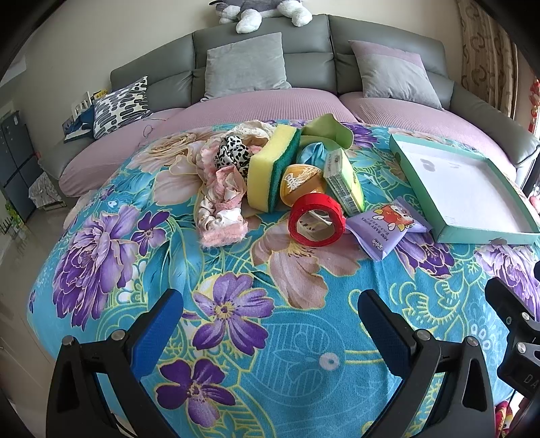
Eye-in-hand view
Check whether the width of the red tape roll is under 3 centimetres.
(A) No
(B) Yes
A
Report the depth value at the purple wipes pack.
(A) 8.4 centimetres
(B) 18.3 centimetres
B
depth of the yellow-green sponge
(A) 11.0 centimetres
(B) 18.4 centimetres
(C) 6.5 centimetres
B
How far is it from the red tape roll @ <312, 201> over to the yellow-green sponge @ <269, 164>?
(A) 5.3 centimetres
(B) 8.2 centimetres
A
